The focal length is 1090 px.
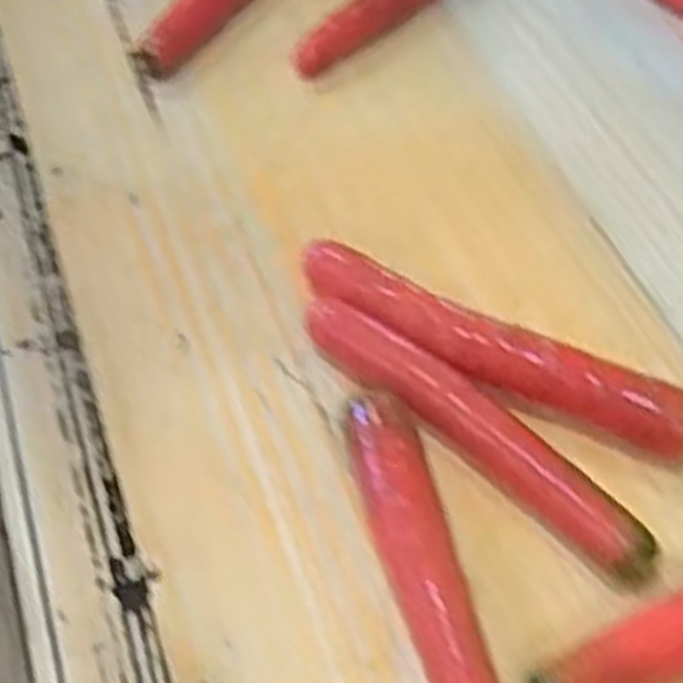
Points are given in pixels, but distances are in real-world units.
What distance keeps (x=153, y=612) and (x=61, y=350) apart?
18.8 cm

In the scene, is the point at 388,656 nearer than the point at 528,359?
Yes

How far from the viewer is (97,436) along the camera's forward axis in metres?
0.618

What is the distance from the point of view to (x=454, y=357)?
25.06 inches

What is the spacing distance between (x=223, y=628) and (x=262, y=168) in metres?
0.346

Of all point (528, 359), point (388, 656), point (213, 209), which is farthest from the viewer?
point (213, 209)

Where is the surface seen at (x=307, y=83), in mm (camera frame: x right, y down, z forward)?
(-27, -195, 823)

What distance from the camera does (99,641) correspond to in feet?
1.769

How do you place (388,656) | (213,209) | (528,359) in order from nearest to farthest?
(388,656) < (528,359) < (213,209)

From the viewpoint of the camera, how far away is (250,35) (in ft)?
2.850

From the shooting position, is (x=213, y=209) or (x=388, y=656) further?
(x=213, y=209)

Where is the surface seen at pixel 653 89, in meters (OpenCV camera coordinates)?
(0.224, -0.183, 0.830)

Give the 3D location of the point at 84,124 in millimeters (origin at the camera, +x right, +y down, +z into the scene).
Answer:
(-190, -160, 785)

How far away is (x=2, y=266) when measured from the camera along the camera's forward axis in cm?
70.4

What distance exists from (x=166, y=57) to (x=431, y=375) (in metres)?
0.365

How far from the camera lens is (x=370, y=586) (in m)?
0.562

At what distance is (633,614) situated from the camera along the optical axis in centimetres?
54.3

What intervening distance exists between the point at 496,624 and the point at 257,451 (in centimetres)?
16.1

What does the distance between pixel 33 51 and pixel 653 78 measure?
1.575 feet

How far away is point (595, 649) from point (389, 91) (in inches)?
18.09

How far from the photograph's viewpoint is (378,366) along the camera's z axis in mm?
645

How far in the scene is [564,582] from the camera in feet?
1.850
